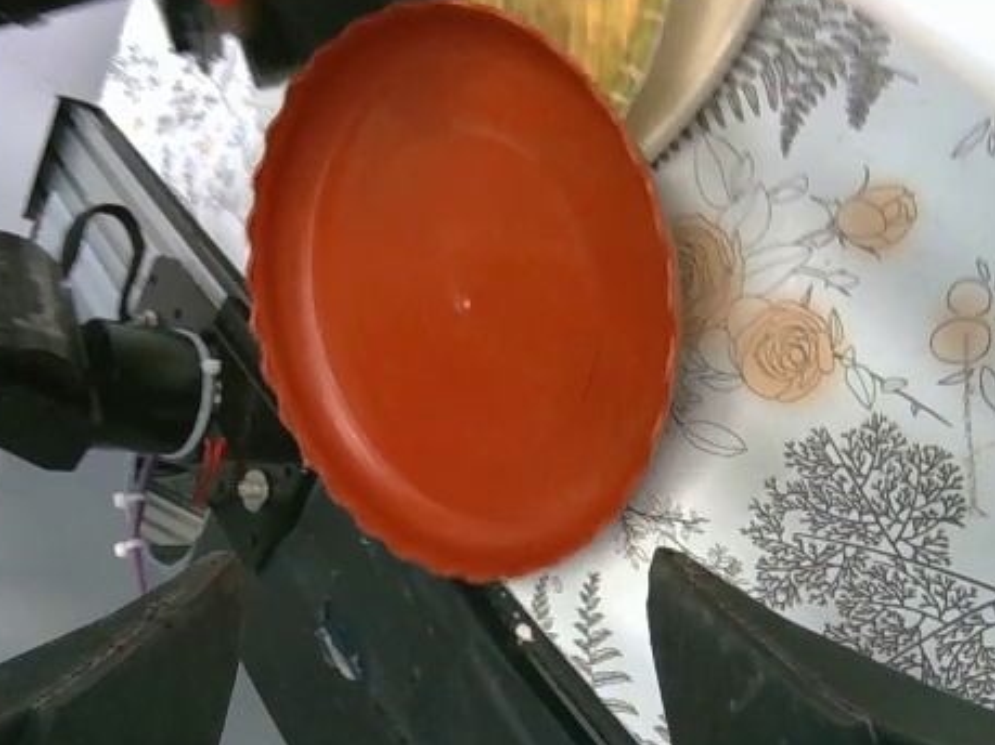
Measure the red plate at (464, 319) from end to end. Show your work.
True span ≈ 17.0 cm
Opposite edges: (374, 15), (549, 562)
Span in the image = √((549 − 374)² + (562 − 15)²) = 574 px
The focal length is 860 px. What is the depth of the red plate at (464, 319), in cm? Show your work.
Depth = focal length × true span ÷ span in the image = 860 × 17.0 ÷ 574 = 25.5 cm
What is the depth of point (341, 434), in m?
0.317
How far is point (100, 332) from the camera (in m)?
0.382
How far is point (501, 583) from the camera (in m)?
0.294
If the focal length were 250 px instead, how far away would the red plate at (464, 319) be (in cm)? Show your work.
Depth = focal length × true span ÷ span in the image = 250 × 17.0 ÷ 574 = 7.4 cm
